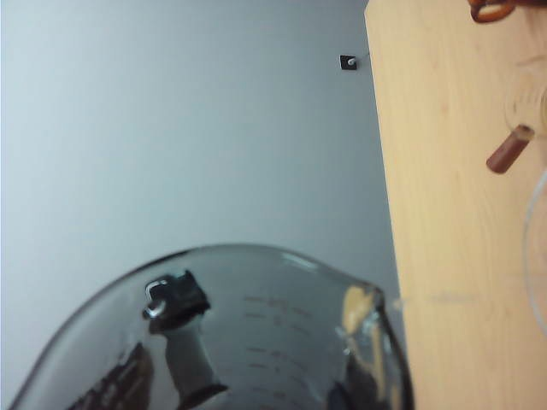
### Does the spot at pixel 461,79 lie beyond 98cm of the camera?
nope

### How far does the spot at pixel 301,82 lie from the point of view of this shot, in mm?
1943mm

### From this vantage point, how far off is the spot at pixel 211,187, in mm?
1635mm

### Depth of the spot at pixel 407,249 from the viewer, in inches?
23.3in

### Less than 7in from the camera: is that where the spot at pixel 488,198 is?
nope

